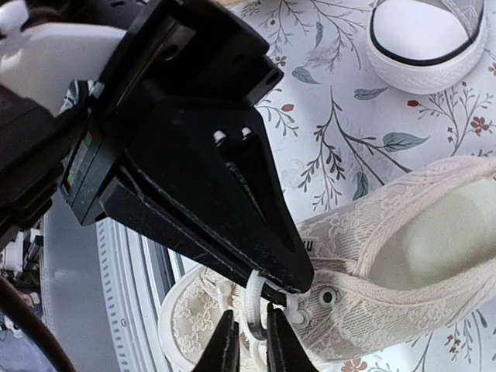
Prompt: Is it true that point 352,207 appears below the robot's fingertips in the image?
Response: No.

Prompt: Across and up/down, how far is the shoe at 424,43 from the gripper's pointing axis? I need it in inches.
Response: To line the gripper up with the shoe at 424,43 in its own frame, it should move 4.0 inches right and 4.4 inches up.

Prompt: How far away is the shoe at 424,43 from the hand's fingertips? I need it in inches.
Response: Measured at the fingertips, my distance to the shoe at 424,43 is 6.7 inches.

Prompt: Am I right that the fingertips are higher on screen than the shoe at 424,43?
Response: No.

